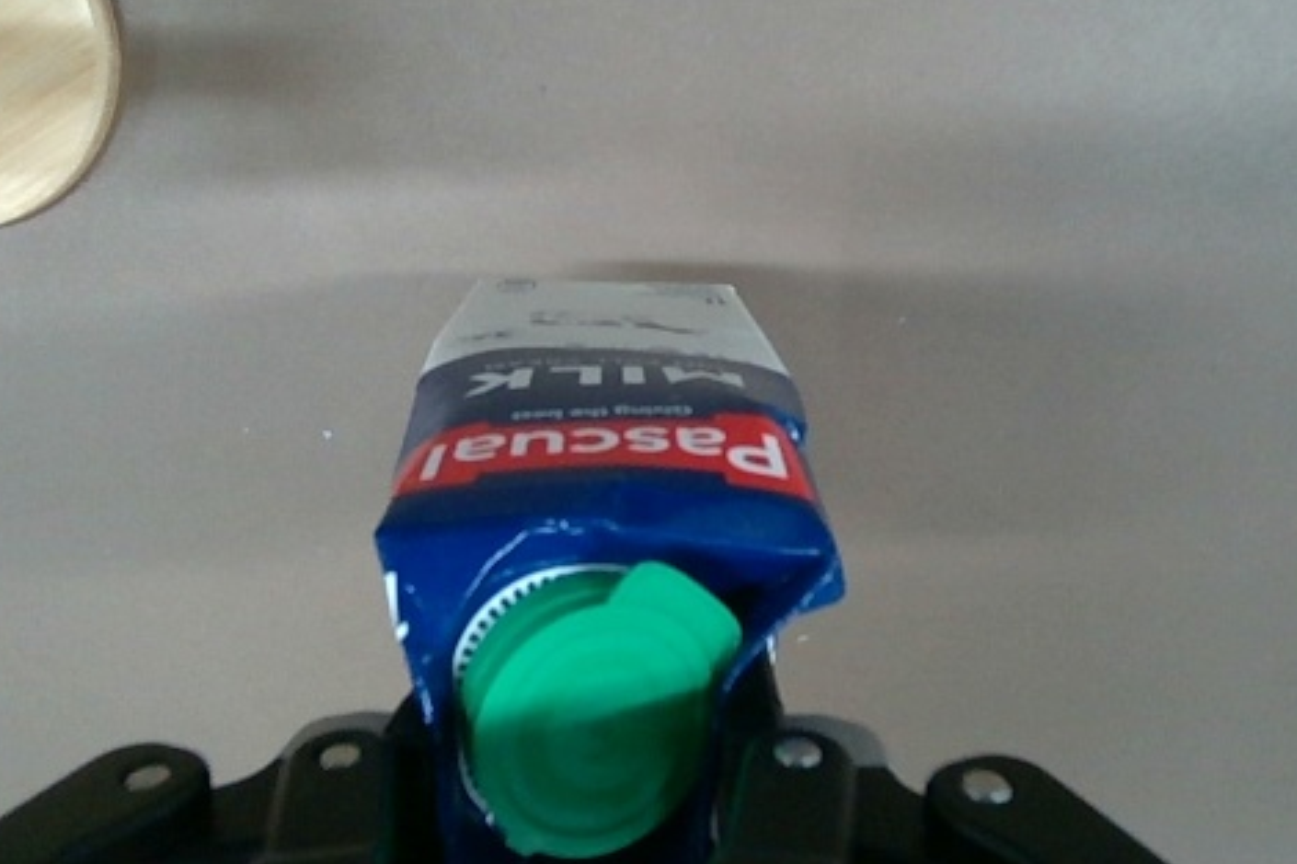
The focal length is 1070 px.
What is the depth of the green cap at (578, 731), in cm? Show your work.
True size ~ 3.3 cm
Endpoints: (541, 851), (628, 572)
Size in pixels = sqrt((628 - 541)**2 + (851 - 572)**2) = 292 px
Distance from the camera = focal length * true size / size in pixels = 1070 * 3.3 / 292 = 12.1 cm
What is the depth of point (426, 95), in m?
0.374
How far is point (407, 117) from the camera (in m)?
0.375
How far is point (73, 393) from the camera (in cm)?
39.2
